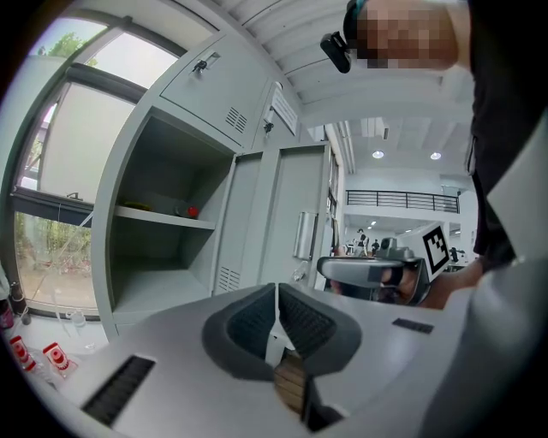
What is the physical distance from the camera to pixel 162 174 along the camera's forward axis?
450mm

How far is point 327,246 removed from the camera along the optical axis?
3.746 feet

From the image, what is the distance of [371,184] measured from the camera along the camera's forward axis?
17.044 feet

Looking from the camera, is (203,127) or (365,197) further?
(365,197)

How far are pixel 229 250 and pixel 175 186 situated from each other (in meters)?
0.454

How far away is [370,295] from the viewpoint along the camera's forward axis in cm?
15.9

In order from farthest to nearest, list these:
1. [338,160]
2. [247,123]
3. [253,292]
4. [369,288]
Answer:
[338,160] → [247,123] → [369,288] → [253,292]

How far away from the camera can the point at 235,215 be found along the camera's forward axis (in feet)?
1.086

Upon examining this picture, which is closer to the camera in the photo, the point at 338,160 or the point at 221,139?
the point at 221,139

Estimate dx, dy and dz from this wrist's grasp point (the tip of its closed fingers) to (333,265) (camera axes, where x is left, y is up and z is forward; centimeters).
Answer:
(-6.2, -0.3, 3.3)

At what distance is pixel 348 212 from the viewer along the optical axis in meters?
5.773

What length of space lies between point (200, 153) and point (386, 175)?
23.670ft

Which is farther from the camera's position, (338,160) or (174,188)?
(338,160)

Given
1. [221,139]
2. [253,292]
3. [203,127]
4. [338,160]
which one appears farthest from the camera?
[338,160]

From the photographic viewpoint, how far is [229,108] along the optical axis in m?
0.297

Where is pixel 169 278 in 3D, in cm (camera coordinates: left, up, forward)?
(36.1, -20.3, 34.5)

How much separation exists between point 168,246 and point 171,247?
0.018m

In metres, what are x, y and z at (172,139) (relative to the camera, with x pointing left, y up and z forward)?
(0.287, 0.223, 0.272)

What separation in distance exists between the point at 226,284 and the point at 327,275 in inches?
11.01

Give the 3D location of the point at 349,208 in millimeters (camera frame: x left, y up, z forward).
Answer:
(-3633, 523, 5775)

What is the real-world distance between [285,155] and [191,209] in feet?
1.228

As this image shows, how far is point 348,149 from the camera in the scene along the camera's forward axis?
4.619m

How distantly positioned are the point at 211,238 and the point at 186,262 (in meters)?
0.248

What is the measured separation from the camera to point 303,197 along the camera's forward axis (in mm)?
245

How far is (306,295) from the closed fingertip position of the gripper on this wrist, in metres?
0.029

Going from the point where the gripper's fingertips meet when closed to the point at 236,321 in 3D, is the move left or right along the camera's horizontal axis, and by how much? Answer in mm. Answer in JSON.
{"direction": "left", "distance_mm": 29}

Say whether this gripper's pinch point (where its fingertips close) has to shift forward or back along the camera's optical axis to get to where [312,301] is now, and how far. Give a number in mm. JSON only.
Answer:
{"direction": "back", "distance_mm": 34}
